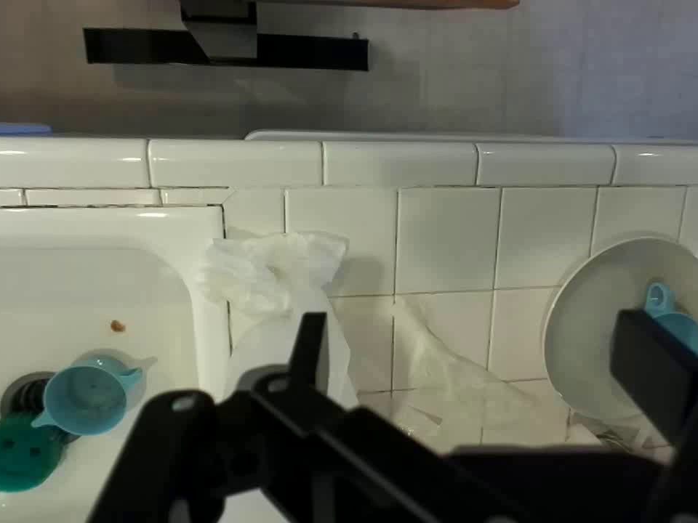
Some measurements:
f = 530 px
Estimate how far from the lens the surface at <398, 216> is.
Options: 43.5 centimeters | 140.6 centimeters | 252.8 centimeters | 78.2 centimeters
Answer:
43.5 centimeters
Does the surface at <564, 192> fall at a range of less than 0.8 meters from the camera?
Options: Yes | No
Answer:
Yes
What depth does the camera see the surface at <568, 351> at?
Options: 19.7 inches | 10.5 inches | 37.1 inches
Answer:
19.7 inches
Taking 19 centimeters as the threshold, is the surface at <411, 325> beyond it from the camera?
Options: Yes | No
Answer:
Yes
